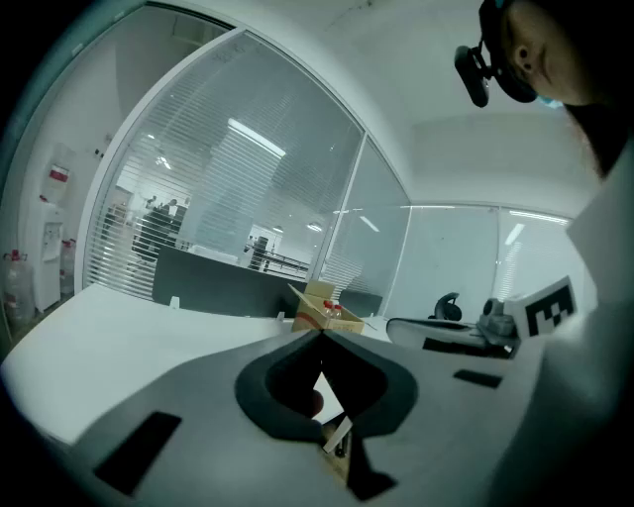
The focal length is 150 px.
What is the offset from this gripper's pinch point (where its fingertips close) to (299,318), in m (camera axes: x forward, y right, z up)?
(0.583, -0.105, -0.262)

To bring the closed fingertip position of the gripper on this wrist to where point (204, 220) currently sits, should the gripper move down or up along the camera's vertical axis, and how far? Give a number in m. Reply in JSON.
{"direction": "up", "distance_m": 0.207}

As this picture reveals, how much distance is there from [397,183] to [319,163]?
3.966 ft

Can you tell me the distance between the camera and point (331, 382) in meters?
0.09

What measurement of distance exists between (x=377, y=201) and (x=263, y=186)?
3.548 ft

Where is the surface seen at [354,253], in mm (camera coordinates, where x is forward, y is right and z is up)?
(1216, 286, 9)

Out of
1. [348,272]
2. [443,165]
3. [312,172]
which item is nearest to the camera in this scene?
[312,172]

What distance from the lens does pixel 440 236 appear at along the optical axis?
5.138ft

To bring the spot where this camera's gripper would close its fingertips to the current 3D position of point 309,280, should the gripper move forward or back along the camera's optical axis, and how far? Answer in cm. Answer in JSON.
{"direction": "forward", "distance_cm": 66.4}

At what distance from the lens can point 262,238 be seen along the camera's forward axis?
0.76 metres

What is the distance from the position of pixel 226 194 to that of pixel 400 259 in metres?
1.99

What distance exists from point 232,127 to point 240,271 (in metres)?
0.71

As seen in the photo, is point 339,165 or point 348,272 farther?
point 348,272

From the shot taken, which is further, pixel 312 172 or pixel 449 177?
pixel 449 177

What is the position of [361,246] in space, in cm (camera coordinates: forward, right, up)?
(126.1, 35.8, 6.9)

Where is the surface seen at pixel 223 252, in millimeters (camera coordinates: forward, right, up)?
(648, -464, 10)

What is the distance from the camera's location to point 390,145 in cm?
141.8

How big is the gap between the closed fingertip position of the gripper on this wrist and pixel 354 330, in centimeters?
52.7

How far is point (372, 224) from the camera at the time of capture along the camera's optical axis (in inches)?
52.57

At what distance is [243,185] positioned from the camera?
0.65m

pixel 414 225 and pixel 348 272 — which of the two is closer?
pixel 348 272

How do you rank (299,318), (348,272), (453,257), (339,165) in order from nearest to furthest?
(299,318), (339,165), (348,272), (453,257)

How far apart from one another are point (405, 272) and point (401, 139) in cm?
183.8

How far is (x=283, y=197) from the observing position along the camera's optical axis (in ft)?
2.60

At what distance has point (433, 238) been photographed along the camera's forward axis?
5.325 feet

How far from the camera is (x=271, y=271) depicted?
0.82 m

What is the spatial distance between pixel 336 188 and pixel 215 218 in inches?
31.00
